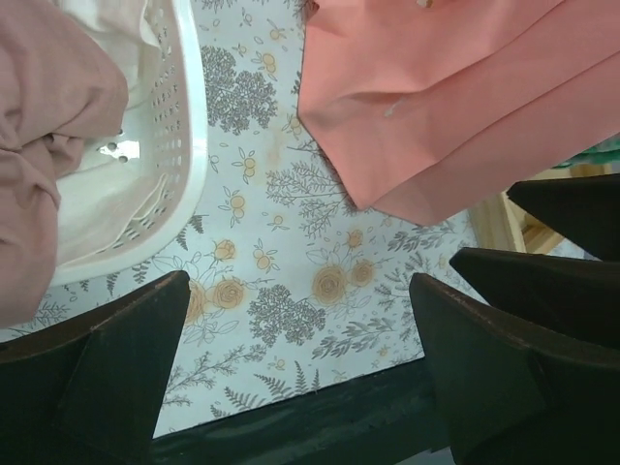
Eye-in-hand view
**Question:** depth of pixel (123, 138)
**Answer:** 11.4 inches

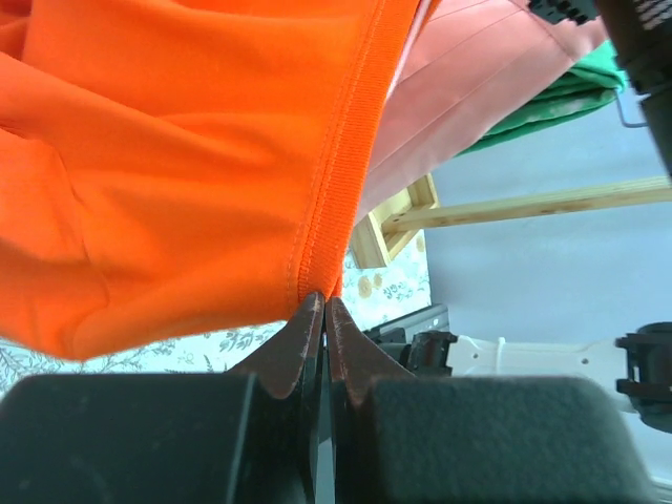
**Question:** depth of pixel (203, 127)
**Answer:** 6.7 inches

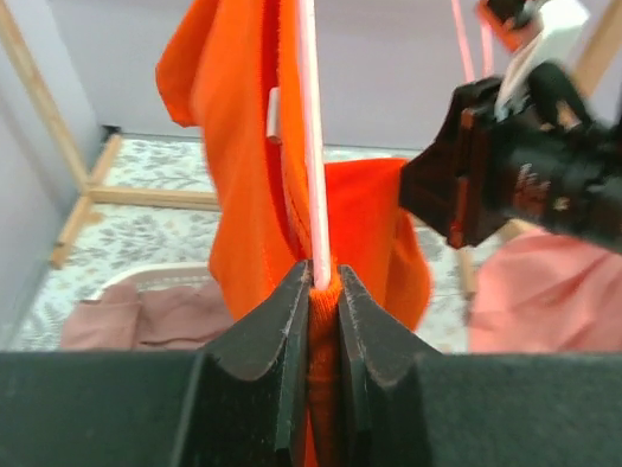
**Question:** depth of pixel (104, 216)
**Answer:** 29.2 inches

